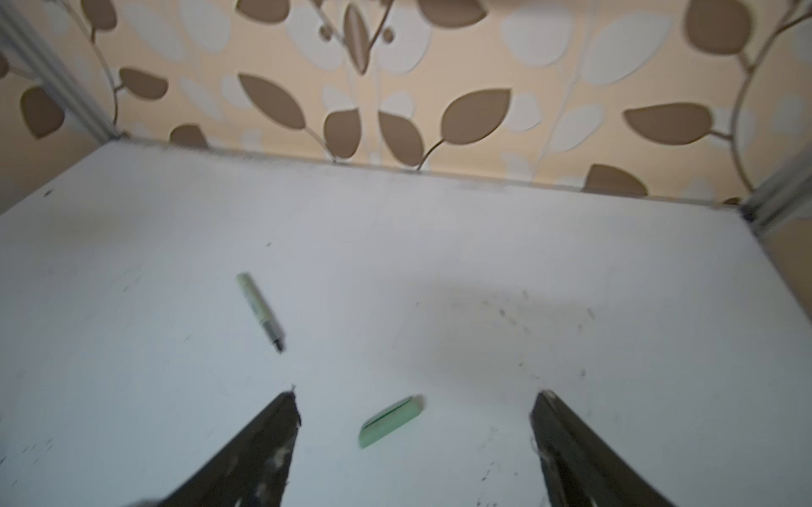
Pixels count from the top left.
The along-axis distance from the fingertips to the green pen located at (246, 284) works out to 243 millimetres.
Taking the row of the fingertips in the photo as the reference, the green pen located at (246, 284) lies above it.
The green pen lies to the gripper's left.
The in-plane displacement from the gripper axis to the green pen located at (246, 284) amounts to 216 millimetres to the left and 113 millimetres down.
